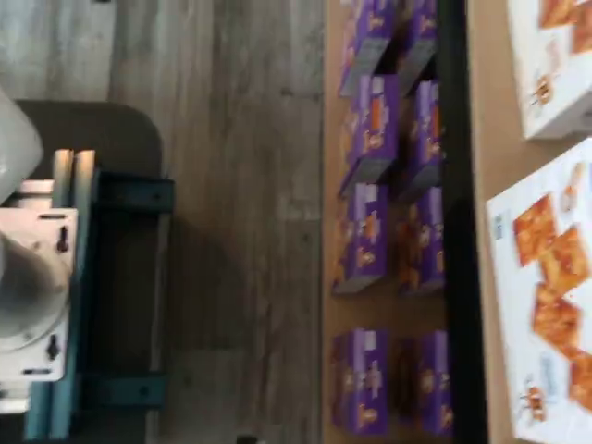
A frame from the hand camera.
Tell me the distance from the camera to pixel [278, 293]. Round it. Tell me briefly. -> The distance between the lens and pixel [278, 293] is 1.06 metres.
Tell me the distance from the camera to pixel [362, 400]. Round it. Tell me briefly. -> The distance between the lens and pixel [362, 400] is 0.76 metres.
Tell me the distance from the camera to pixel [185, 43]. Round it. Tell me briefly. -> The distance between the lens and pixel [185, 43] is 1.17 metres.
Tell me the distance from the camera to pixel [76, 81]. Round it. Tell me briefly. -> The distance between the lens and pixel [76, 81] is 1.12 metres.
Tell me the distance from the camera to pixel [240, 158]. Round it. Tell me briefly. -> The distance between the lens and pixel [240, 158] is 1.12 metres.
Tell me the distance from the camera to pixel [265, 97]. Round it. Tell me briefly. -> The distance between the lens and pixel [265, 97] is 1.16 metres.
